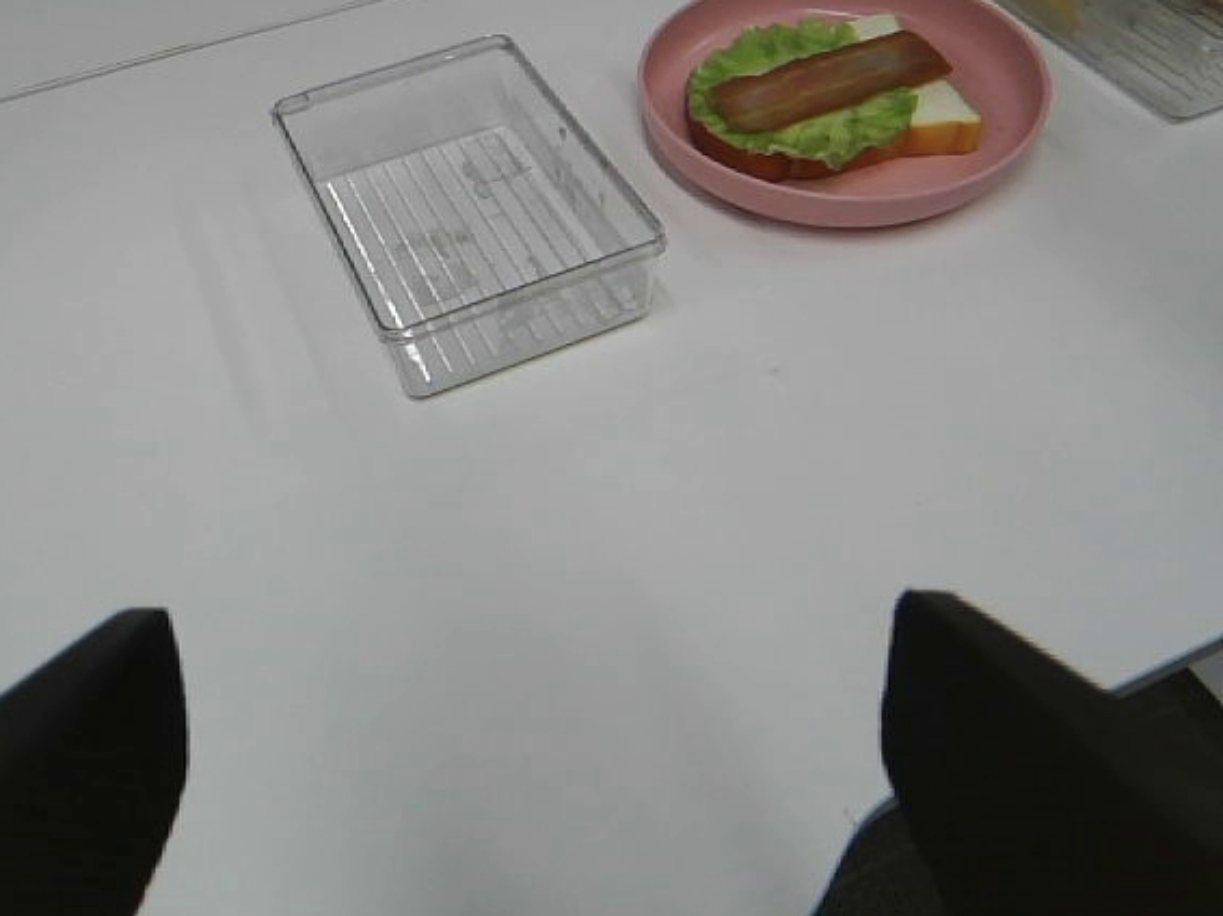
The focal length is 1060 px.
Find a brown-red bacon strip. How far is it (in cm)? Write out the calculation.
Position in the image: (813, 85)
Edges: (720, 113), (936, 50)
Apparent size = √((936 − 720)² + (113 − 50)²) = 225 px
Real size ≈ 12.3 cm
Distance from the camera = focal length × real size / apparent size = 1060 × 12.3 / 225 = 57.9 cm
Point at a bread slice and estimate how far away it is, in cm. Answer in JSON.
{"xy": [947, 126], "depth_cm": 54.3}
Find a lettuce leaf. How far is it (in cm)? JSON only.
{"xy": [837, 137], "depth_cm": 53.6}
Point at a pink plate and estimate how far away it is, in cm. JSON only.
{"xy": [999, 74], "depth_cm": 57.7}
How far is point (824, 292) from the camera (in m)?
0.504
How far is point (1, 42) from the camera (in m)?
0.701
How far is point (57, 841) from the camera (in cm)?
9.1
